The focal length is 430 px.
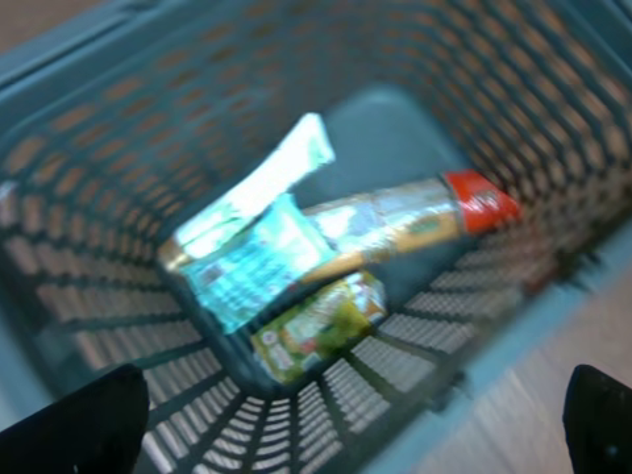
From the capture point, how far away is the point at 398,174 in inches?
19.78

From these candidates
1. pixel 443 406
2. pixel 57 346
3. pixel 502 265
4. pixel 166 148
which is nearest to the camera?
pixel 443 406

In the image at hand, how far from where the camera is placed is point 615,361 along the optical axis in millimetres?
489

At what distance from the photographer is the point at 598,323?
0.499 metres

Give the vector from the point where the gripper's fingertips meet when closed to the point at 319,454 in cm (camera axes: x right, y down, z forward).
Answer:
(-0.4, 9.7, 16.0)

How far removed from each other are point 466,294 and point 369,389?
0.363 ft

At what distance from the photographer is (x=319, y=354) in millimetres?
424

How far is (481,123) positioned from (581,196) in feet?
0.496

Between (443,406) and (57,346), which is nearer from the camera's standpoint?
(443,406)

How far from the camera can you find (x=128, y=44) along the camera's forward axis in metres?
0.260

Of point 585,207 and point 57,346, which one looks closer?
point 57,346

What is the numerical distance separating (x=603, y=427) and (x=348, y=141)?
464 mm

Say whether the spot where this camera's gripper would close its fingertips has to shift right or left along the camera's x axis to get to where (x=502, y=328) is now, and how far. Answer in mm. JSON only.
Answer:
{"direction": "right", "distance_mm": 99}

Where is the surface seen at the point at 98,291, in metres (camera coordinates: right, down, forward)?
(-0.157, 0.040, 0.321)

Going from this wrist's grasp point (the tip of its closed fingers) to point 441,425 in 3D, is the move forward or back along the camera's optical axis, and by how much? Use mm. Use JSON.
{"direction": "forward", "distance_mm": 118}

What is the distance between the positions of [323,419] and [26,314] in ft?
0.647

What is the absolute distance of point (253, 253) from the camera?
0.419 metres

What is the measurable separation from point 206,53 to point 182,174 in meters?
0.142

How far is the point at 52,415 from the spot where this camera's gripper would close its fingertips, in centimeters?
5.5

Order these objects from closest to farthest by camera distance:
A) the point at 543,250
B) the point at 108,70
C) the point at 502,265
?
the point at 108,70 → the point at 543,250 → the point at 502,265

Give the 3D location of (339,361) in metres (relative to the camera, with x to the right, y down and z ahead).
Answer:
(0.024, 0.127, 0.436)

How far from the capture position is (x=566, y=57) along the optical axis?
1.051ft

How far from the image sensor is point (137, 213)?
0.416 meters

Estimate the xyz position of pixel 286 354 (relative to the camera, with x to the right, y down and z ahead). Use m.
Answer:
(-0.028, 0.114, 0.416)

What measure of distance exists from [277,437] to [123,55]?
0.285 metres

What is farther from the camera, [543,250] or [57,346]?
[543,250]

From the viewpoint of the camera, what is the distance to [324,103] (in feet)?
1.577
